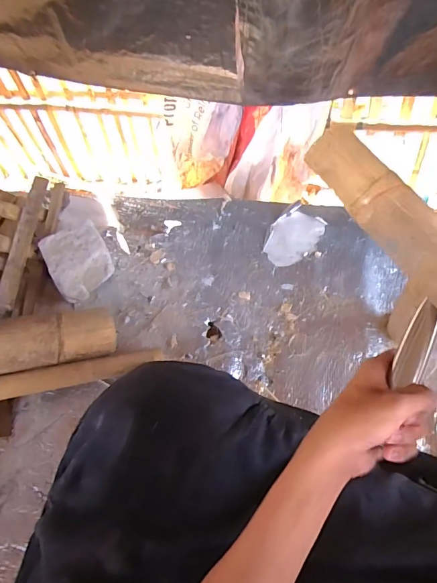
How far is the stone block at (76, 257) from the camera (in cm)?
80.0
